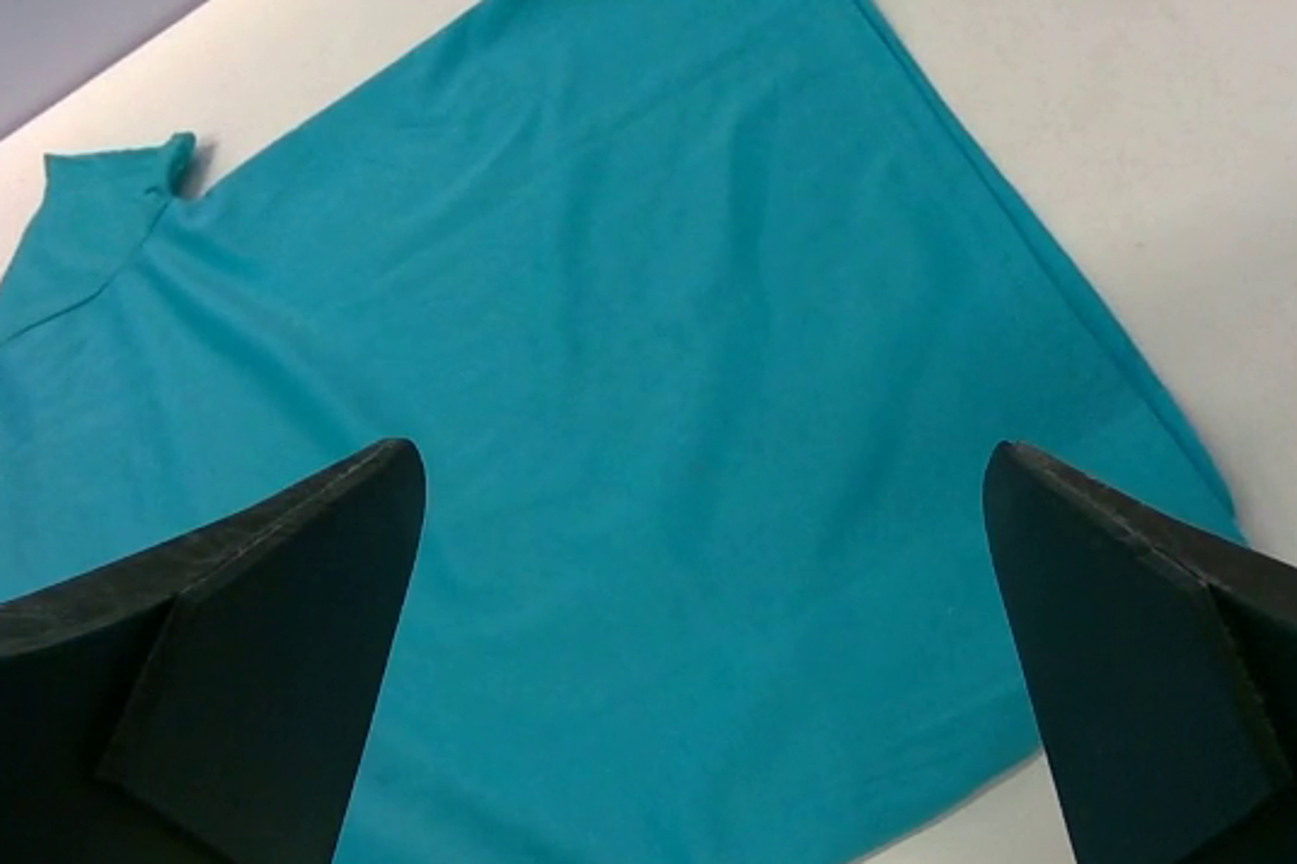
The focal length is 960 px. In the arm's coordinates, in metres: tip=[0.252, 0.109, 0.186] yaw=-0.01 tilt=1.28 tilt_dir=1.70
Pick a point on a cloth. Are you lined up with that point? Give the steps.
Cloth: at (705, 315)
Going straight down, the gripper lands at: (934, 585)
Gap right in the image ≈ -0.083 m
Gap up in the image ≈ 0.110 m
Image right, in the arm's axes = (cos(yaw), sin(yaw)) = (cos(-0.01), sin(-0.01)) = (1.000, -0.010)
Image up, in the arm's axes = (-sin(yaw), cos(yaw)) = (0.010, 1.000)
Move = gap right · image right + gap up · image up = -0.083 · (1.000, -0.010) + 0.110 · (0.010, 1.000) = (-0.082, 0.111) m
Goal = tip + move = (0.252, 0.109) + (-0.082, 0.111) = (0.170, 0.220) m
Distance to move = √((-0.082)² + 0.111²) = 0.138 m
Lined up (within 0.02 m)? 0.138 ≥ 0.02, so no
